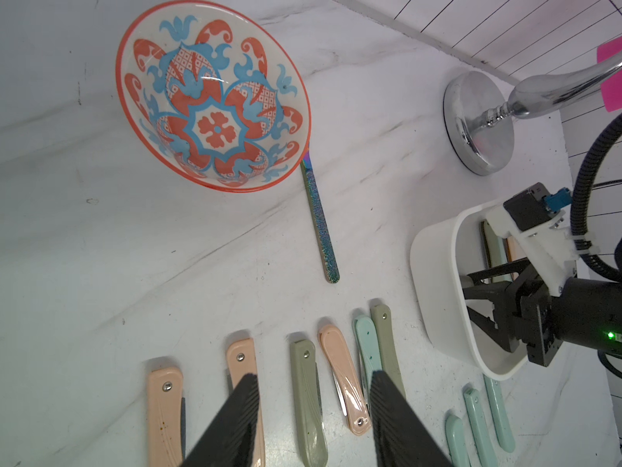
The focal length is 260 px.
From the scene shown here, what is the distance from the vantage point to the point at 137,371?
0.172 meters

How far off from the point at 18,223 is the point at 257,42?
191 millimetres

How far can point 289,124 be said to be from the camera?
210 millimetres

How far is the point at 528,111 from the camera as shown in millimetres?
357

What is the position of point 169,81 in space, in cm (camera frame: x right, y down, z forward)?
(-10.2, -10.2, 18.6)

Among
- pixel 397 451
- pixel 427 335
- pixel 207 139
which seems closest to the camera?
pixel 397 451

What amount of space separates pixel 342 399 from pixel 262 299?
11.4 cm

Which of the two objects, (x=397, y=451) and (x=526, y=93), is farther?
(x=526, y=93)

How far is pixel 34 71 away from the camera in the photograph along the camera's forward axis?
0.165 meters

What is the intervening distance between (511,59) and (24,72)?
2.287 ft

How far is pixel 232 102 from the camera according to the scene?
218mm

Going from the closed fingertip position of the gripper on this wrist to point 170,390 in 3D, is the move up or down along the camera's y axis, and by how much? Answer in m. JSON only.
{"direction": "down", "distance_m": 0.048}

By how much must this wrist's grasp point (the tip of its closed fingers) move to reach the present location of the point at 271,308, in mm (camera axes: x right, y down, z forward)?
(-31, 9, 128)

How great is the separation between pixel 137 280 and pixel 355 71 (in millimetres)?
304

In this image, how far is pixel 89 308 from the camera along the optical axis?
0.537ft

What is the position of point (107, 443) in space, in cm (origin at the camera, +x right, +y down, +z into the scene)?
(-12.7, 12.2, 15.9)

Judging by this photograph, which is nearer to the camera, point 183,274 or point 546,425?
point 183,274

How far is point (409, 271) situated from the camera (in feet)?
1.020

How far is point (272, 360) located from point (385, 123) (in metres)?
0.280

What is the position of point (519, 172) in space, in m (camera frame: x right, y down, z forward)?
(0.375, -0.102, 0.482)

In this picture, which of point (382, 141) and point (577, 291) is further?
point (382, 141)

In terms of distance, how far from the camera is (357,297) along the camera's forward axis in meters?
0.270

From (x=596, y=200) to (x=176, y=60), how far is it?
0.828m

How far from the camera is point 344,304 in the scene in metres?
0.260

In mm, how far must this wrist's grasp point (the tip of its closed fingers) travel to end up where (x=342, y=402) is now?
174

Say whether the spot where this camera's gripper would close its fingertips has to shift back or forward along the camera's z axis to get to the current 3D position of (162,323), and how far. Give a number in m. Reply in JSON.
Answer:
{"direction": "forward", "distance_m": 0.087}

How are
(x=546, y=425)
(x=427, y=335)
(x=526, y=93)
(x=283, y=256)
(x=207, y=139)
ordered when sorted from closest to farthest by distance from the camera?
(x=207, y=139) < (x=283, y=256) < (x=427, y=335) < (x=526, y=93) < (x=546, y=425)
